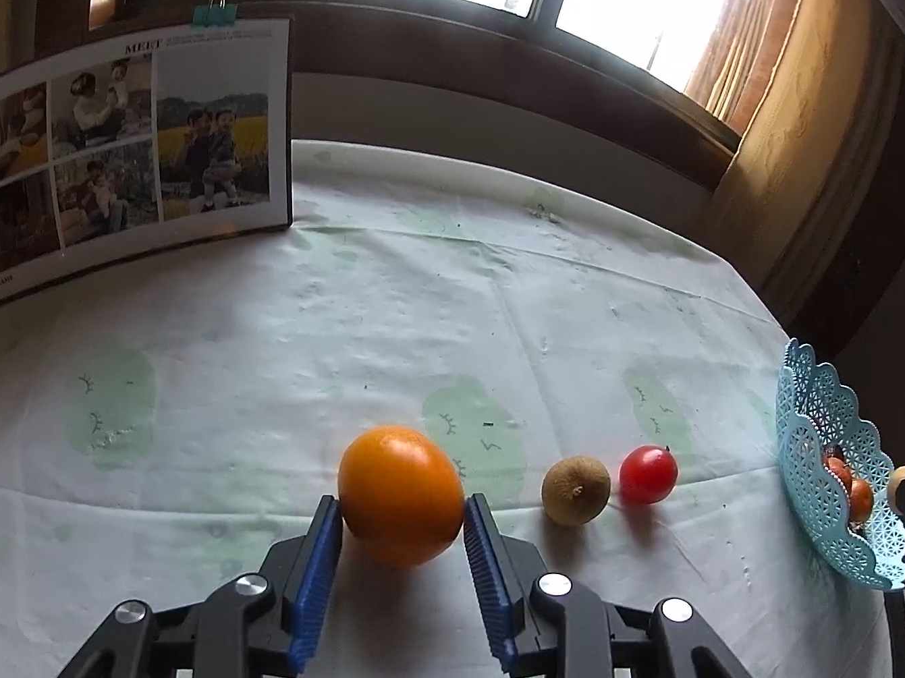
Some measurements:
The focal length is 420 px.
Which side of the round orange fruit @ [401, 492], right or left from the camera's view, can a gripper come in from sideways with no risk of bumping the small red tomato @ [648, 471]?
left

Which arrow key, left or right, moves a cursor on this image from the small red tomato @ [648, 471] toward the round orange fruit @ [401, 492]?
left

